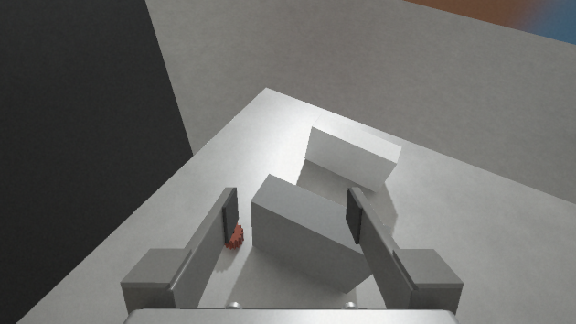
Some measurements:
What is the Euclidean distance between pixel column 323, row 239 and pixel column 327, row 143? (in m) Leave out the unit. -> 0.168
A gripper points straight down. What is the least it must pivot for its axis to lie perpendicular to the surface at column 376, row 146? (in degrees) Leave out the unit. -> 0
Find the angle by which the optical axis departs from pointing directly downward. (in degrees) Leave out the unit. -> 40
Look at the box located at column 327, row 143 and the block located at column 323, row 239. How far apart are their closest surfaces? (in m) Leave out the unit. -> 0.116
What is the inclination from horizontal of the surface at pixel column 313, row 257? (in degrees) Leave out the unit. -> 90
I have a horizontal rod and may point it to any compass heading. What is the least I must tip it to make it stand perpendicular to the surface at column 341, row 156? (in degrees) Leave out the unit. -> 0
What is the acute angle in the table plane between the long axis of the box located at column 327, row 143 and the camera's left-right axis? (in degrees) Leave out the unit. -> 29
